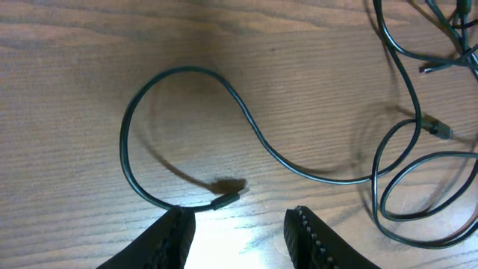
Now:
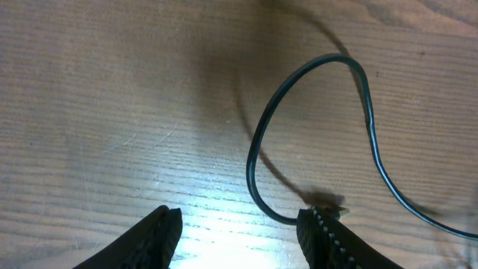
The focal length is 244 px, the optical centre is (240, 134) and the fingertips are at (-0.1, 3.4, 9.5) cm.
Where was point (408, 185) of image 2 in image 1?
[297, 155]
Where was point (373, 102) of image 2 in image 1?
[242, 96]
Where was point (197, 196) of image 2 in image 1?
[114, 214]
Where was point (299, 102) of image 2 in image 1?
[183, 110]
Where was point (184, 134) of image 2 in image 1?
[87, 162]
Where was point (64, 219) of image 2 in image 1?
out of view
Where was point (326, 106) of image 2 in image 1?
[207, 108]
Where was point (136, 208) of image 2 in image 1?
[58, 240]
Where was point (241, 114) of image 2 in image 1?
[135, 133]
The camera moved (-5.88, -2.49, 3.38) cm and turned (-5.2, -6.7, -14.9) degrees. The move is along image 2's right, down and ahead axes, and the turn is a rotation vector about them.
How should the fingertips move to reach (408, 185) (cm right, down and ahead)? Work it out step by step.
Match in image 1: (297, 155)
Lens distortion: small
Corrected for the turn = (297, 155) rotated by (5.2, 6.7, 14.9) degrees = (323, 151)
Shift in x = 323 - 408 = -85 px
Pixels from centre = 323 - 240 = 83 px
Depth = (focal length * move right - pixels from centre * move ahead) / shift = (244 * (-5.88) - 83 * 3.38) / (-85) = (-1434.72 - 280.54) / (-85) = -1715.26 / (-85) = 20.2 cm
Right of the camera ~ 14.1 cm
Down from the camera ~ 4.2 cm
From the fingertips = (right, down, depth) - fingertips = (14.1, 4.2, 20.2) - (-0.1, 3.4, 9.5) = (14.2, 0.8, 10.7) cm
Between the fingers? no
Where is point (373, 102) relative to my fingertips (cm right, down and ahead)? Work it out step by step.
Match in image 1: (242, 96)
Lens distortion: small
Corrected for the turn = (242, 96) rotated by (5.2, 6.7, 14.9) degrees = (284, 78)
Shift in x = 284 - 373 = -89 px
Pixels from centre = 284 - 240 = 44 px
Depth = (focal length * move right - pixels from centre * move ahead) / shift = (244 * (-5.88) - 44 * 3.38) / (-89) = (-1434.72 - 148.72) / (-89) = -1583.44 / (-89) = 17.8 cm
Right of the camera = (x - centre x) * depth / focal length = (373 - 240) * 17.8 / 244 = 9.7 cm
Down from the camera = (y - centre y) * depth / focal length = (102 - 134) * 17.8 / 244 = -2.3 cm
From the fingertips = (right, down, depth) - fingertips = (9.7, -2.3, 17.8) - (-0.1, 3.4, 9.5) = (9.8, -5.7, 8.3) cm
Between the fingers? no
